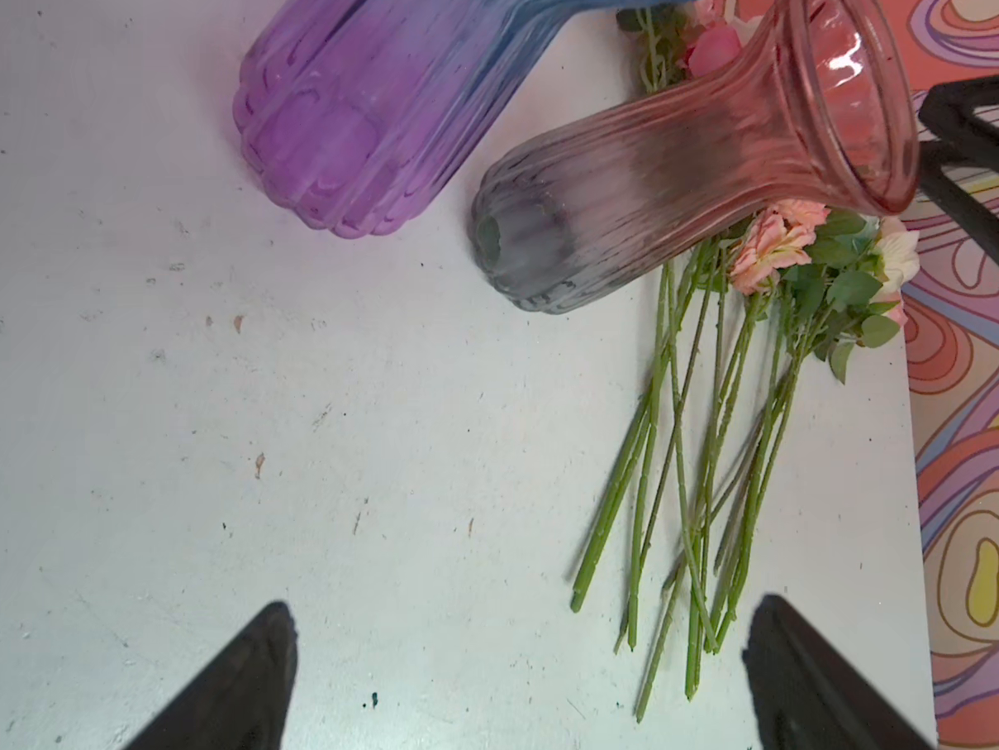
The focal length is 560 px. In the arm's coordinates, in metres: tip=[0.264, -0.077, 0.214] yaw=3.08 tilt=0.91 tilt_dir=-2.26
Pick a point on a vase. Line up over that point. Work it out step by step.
Vase: pixel (796, 123)
Going straight down, the gripper lands at: (241, 526)
Error right in the image ≈ 0.146 m
Error up in the image ≈ 0.148 m
Image right, in the arm's axes = (cos(yaw), sin(yaw)) = (cos(3.08), sin(3.08)) = (-0.998, 0.062)
Image up, in the arm's axes = (-sin(yaw), cos(yaw)) = (-0.062, -0.998)
Move = error right × image right + error up × image up = 0.146 × (-0.998, 0.062) + 0.148 × (-0.062, -0.998) = (-0.155, -0.139) m
New position = tip + move = (0.264, -0.077) + (-0.155, -0.139) = (0.109, -0.216) m
Length of the move = √((-0.155)² + (-0.139)²) = 0.208 m
Lined up before the move (within 0.02 m)? 0.208 ≥ 0.02, so no
